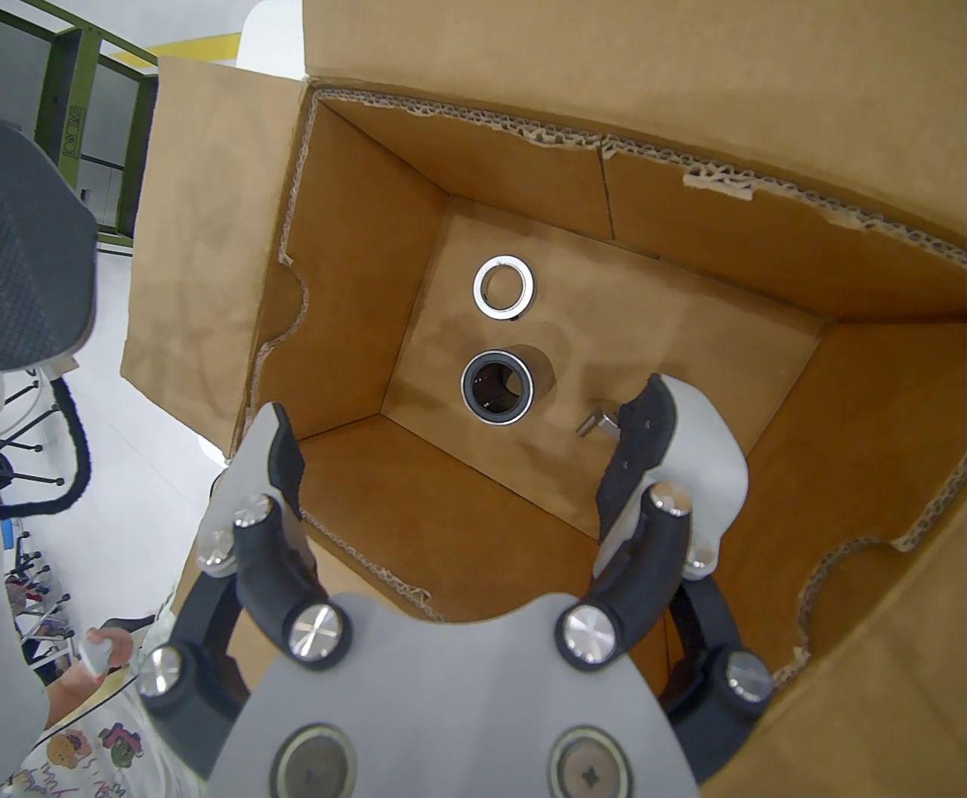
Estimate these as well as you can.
object width the black cylindrical bearing	48 millimeters
camera depth of the black cylindrical bearing	274 millimeters
